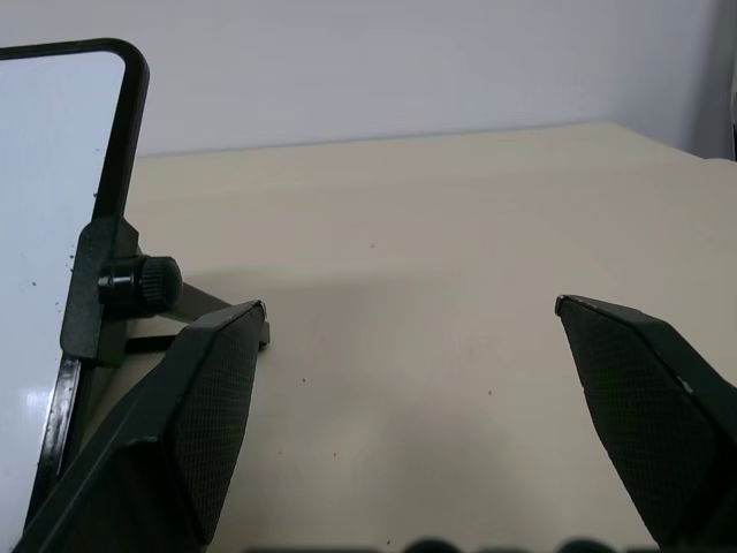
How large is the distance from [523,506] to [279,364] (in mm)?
121

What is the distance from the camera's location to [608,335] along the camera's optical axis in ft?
0.27

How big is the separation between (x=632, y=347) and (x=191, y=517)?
0.07 m

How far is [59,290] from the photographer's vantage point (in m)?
0.13

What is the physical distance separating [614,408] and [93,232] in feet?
0.46

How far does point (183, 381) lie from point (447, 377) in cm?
14.6

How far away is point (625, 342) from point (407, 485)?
101 mm

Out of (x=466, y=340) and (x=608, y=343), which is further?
(x=466, y=340)

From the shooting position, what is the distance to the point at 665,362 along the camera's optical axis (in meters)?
0.07

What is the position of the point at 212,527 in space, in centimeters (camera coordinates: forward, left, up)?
(7.1, 2.4, -4.0)

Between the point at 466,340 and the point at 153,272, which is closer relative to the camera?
the point at 153,272

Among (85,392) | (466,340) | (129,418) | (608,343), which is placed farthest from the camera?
(466,340)

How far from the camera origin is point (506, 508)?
13.9 cm

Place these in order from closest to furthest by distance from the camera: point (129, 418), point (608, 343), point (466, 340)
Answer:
point (129, 418), point (608, 343), point (466, 340)

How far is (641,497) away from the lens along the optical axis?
74mm

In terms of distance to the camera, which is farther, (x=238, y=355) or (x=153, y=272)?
(x=153, y=272)

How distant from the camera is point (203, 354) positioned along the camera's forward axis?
0.235ft

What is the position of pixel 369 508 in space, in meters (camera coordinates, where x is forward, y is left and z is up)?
(0.148, -0.002, -0.076)

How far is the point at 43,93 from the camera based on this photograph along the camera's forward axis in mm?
165

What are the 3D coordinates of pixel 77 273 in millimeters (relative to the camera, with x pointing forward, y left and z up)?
(128, 81, 1)

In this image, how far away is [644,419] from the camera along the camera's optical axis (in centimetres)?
7.3

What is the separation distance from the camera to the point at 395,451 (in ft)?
0.55
